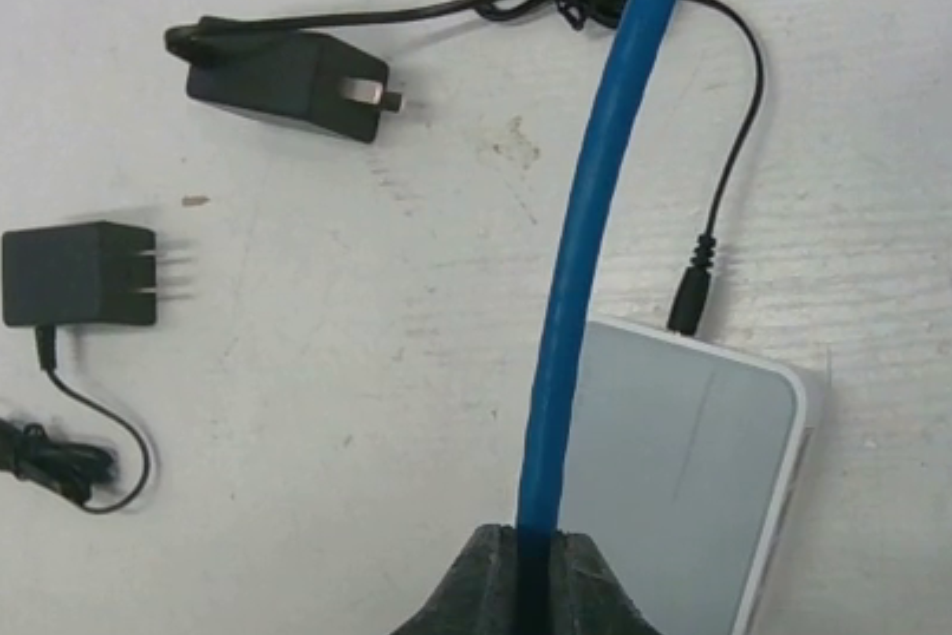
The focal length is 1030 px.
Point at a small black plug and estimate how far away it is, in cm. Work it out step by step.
Position in the image: (284, 76)
Edge pixels: (173, 50), (402, 100)
Span in the image = √((402 - 173)² + (100 - 50)²) = 234 px
True span ≈ 6.7 cm
Distance = focal length × true span / span in the image = 1030 × 6.7 / 234 = 29.5 cm
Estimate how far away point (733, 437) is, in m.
0.259
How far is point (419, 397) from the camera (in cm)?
32.2
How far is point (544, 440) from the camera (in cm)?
14.4
